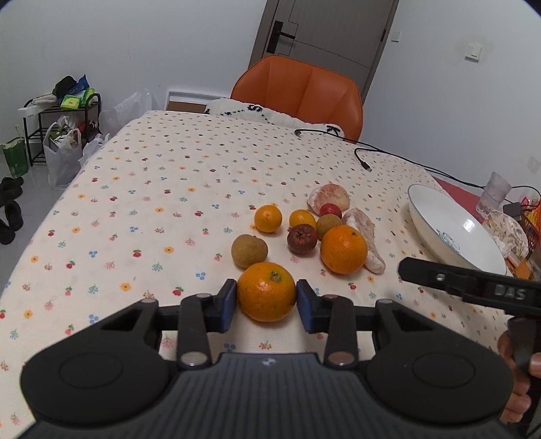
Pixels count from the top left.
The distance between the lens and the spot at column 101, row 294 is 6 inches.
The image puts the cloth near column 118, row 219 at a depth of 8 inches.
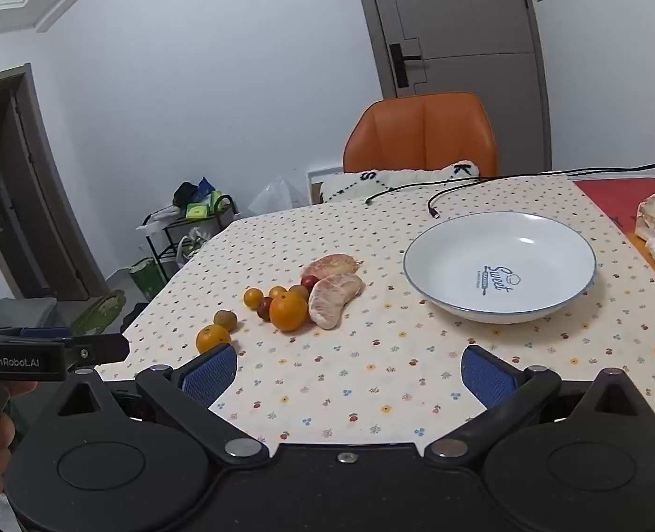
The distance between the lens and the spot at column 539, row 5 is 45 inches.
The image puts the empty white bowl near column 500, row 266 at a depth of 15 inches.
